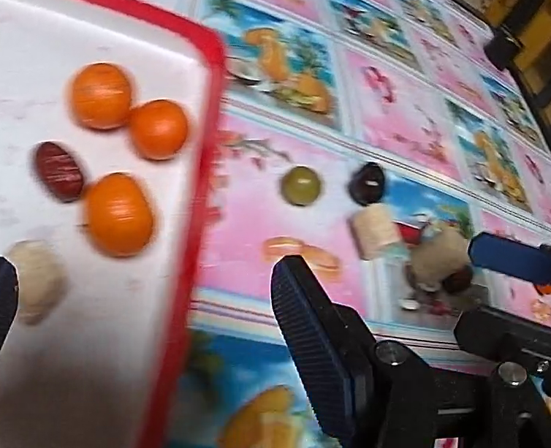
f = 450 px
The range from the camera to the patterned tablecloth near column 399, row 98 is 43.1 cm.
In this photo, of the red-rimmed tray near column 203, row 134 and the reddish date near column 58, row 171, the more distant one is the red-rimmed tray.
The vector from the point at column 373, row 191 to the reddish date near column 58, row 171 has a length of 20.3 cm.
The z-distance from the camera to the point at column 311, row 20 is 42.7 cm.
